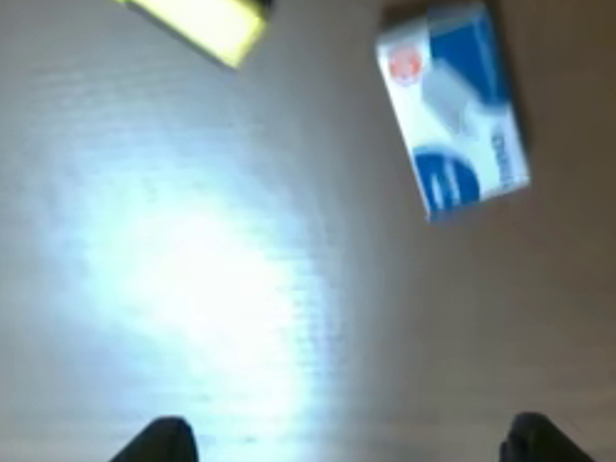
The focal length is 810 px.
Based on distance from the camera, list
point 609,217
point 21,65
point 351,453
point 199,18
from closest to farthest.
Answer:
point 199,18 < point 21,65 < point 609,217 < point 351,453

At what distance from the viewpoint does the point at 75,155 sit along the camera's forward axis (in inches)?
9.45

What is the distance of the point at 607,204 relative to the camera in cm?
24.5

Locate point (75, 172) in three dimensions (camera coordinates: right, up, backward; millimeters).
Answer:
(-69, 18, -243)

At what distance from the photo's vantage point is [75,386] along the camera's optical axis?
28.1 centimetres

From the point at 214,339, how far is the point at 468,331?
0.276ft

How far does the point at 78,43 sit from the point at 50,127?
2.7 centimetres

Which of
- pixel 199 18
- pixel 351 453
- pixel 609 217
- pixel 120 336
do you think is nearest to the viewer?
pixel 199 18

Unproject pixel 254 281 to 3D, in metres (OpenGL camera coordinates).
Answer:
(-0.017, -0.016, -0.260)

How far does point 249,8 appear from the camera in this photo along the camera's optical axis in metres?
0.204

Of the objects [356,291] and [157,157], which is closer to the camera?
[157,157]

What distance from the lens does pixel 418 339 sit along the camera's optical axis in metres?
0.270

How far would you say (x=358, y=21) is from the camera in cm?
21.9

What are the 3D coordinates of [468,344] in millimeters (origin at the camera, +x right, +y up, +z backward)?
(54, -37, -271)

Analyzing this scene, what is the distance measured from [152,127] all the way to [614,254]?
0.488 ft

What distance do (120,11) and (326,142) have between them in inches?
2.70

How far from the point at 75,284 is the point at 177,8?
102 mm

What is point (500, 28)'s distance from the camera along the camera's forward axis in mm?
219

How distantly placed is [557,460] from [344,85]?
0.160 metres

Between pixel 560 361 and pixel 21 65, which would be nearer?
pixel 21 65

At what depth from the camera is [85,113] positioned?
0.766ft

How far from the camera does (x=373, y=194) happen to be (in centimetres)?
24.5
